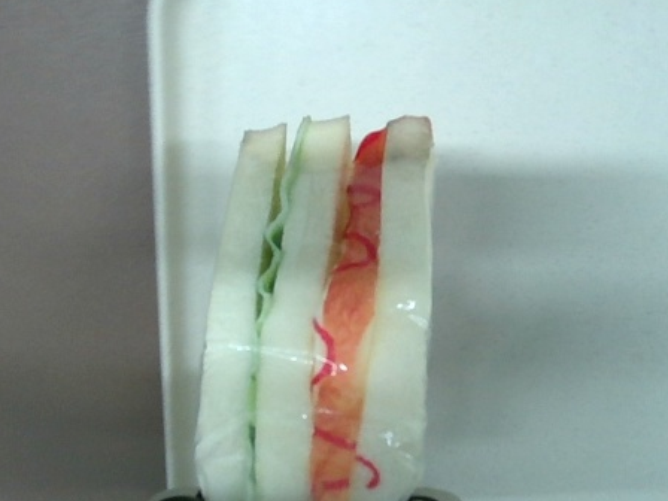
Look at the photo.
point x=176, y=69/the sandwich at x=316, y=389 closer to camera - The sandwich at x=316, y=389.
point x=109, y=27 distance from the sandwich at x=316, y=389 - 15.4 cm.
point x=428, y=370 camera depth - 23.0 cm.
point x=571, y=184 distance from viewpoint - 20.9 cm.
depth reading for point x=93, y=419 - 24.3 cm.
